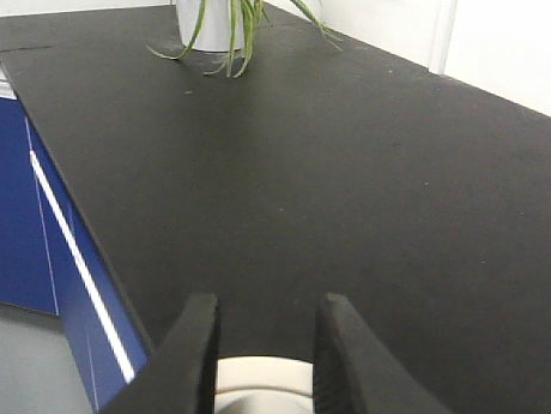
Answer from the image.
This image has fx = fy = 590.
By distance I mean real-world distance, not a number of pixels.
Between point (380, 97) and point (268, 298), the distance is 55.9 cm.
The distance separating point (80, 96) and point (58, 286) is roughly 56.1 cm.
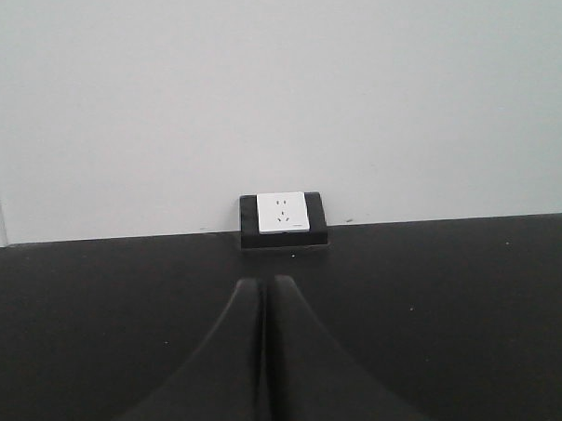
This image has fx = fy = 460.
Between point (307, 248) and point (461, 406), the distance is 38.0 cm.
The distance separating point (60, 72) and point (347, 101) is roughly 47.8 cm.
